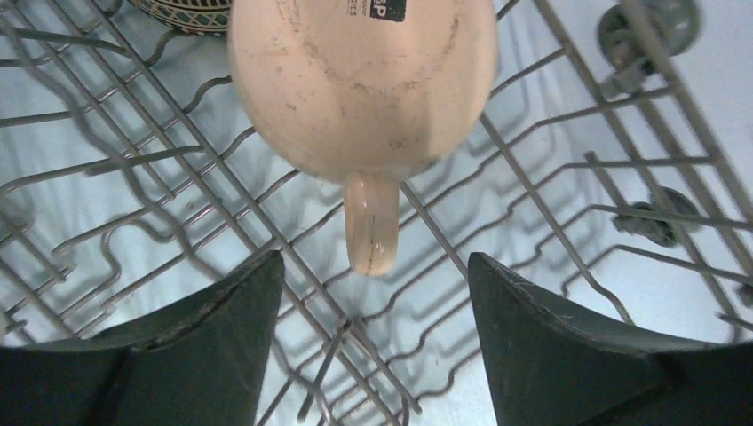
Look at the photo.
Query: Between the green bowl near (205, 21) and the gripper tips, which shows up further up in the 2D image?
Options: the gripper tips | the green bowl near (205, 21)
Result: the green bowl near (205, 21)
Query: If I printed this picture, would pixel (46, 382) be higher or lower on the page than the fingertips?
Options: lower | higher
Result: lower
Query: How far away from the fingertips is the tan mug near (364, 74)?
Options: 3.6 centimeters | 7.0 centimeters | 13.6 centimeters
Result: 7.0 centimeters
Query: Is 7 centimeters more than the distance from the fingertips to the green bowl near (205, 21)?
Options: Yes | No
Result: No
